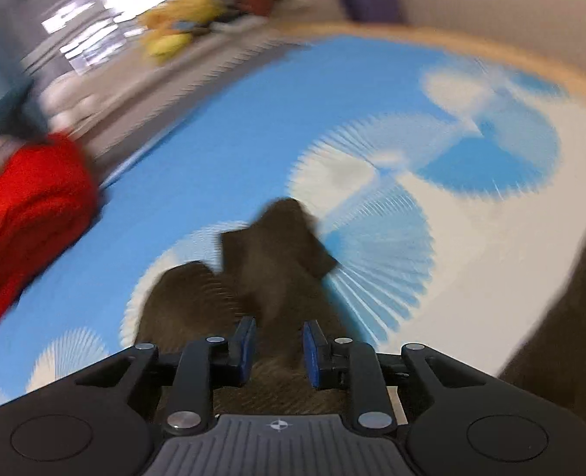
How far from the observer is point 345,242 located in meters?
0.366

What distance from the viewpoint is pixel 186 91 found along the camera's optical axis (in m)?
1.062

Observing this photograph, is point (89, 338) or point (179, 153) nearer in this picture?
point (89, 338)

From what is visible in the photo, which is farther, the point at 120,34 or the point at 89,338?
the point at 120,34

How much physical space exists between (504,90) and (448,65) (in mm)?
149

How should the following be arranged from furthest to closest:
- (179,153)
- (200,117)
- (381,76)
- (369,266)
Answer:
1. (200,117)
2. (179,153)
3. (381,76)
4. (369,266)

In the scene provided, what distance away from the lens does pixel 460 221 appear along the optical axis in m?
0.323

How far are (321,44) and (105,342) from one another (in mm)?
958

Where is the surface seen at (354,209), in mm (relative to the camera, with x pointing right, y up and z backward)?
(76, 35, -393)

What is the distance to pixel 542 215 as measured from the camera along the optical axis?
28.1cm

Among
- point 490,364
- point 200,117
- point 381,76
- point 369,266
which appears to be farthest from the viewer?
point 200,117

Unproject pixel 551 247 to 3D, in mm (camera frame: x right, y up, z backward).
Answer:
(268, -7, -256)

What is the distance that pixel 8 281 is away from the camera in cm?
58.5

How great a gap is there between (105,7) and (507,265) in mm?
2173

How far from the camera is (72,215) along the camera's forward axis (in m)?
0.627

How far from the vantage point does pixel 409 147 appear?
0.428 metres

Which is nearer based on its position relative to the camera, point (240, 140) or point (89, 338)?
point (89, 338)

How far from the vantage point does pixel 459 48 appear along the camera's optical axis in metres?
0.517

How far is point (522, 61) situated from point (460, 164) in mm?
315

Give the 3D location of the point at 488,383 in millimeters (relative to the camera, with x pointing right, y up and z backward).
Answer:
(49, -36, -63)

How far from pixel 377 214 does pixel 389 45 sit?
573 millimetres

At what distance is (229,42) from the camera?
3.417ft

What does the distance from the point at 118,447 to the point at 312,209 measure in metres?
0.391
